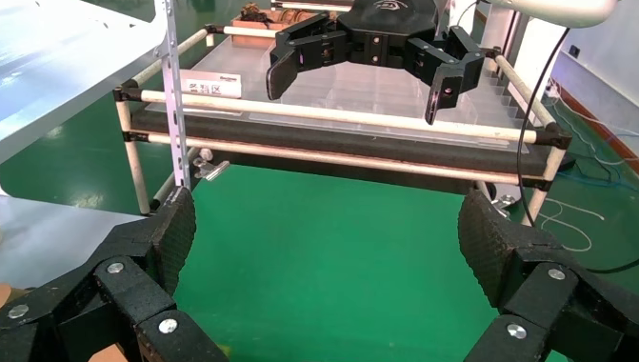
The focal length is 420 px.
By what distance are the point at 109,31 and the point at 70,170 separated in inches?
81.52

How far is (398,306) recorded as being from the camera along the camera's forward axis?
61.3 centimetres

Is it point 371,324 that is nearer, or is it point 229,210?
point 371,324

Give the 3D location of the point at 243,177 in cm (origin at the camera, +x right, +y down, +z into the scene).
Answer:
(-15.9, -0.7, 85.8)

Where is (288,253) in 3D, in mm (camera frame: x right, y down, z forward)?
(-53, 121, 686)

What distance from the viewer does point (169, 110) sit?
757 millimetres

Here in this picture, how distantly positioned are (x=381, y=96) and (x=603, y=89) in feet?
9.348

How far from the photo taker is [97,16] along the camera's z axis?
611 millimetres

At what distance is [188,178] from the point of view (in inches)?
34.46

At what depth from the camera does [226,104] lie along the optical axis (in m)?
1.123

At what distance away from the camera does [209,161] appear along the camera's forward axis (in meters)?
1.200

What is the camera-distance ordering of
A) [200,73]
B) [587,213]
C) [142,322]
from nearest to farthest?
[142,322], [200,73], [587,213]

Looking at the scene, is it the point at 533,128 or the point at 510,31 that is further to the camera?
the point at 510,31

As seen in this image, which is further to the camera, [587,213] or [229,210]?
[587,213]

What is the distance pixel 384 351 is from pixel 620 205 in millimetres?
2550

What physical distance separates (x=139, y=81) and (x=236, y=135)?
363mm

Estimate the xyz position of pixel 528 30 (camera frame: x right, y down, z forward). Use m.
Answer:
(0.749, -0.544, 1.503)

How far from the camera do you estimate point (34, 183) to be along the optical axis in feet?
7.262

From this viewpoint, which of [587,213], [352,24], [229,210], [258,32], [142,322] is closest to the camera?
[142,322]

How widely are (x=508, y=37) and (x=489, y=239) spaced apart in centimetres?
183.3

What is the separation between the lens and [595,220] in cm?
232.6

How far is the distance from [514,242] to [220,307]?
1.749ft

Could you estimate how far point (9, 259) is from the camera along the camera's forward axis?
93.5 centimetres
